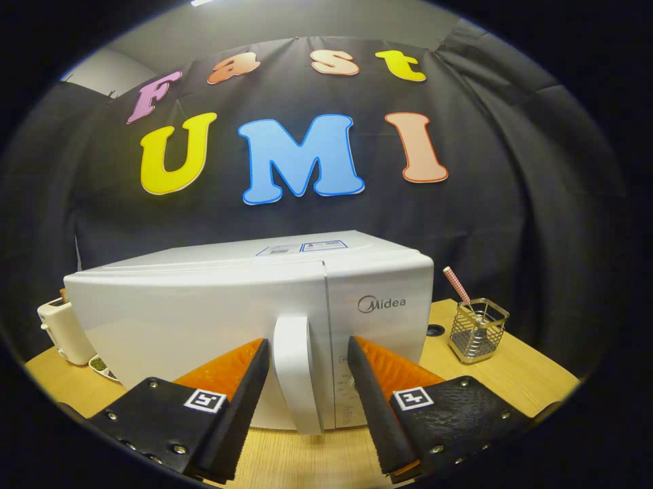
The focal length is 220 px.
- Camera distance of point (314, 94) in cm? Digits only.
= 55.2
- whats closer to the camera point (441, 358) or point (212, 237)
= point (441, 358)
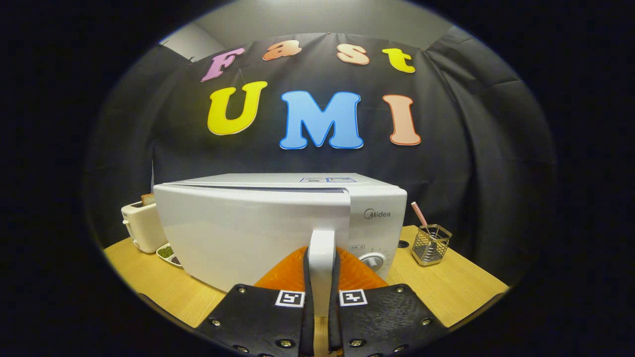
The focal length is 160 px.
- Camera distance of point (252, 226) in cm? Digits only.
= 14.9
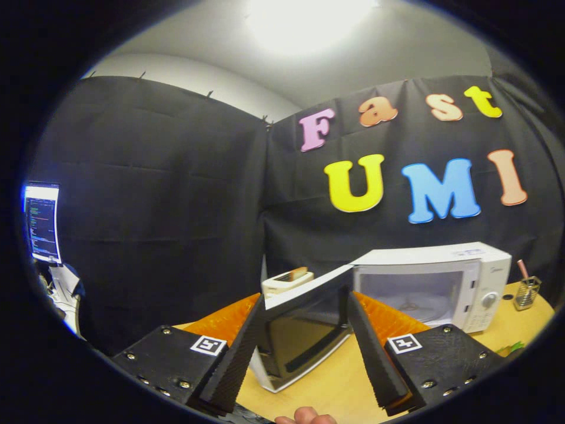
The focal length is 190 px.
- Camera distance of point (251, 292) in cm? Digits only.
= 107.4
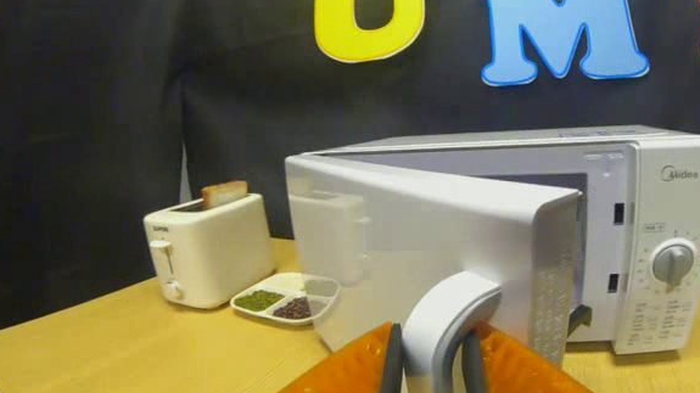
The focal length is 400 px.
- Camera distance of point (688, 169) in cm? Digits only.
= 22.5
